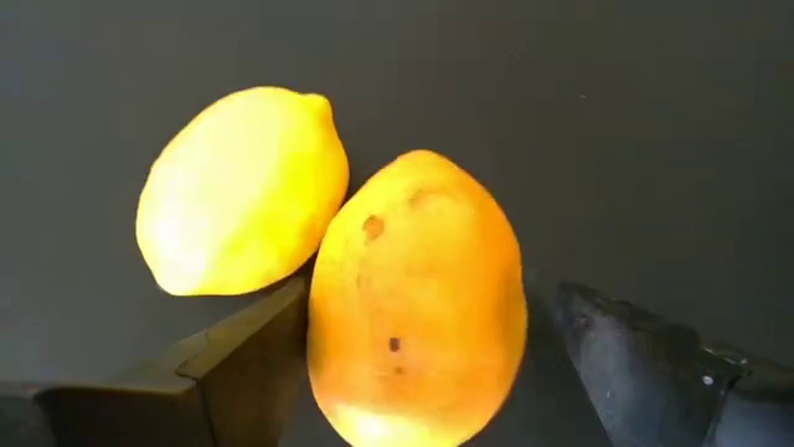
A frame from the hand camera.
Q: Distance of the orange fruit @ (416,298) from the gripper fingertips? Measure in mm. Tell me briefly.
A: 27 mm.
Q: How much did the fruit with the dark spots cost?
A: I can't tell its price from the photo.
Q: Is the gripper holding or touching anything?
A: Its jaws are on either side of a fruit, and the left jaw looks to be against it, but the right jaw isn't touching it.
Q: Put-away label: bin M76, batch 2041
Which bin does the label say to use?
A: Bin M76
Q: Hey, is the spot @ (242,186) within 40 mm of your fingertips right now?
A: no
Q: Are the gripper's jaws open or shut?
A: The jaws are open.
